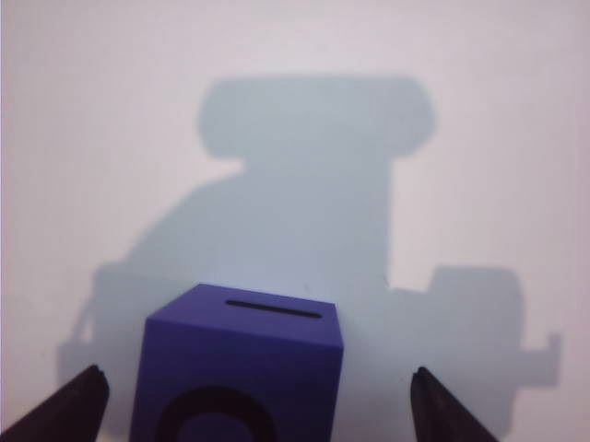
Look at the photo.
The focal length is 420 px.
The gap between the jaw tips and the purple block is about 0.4 inches.
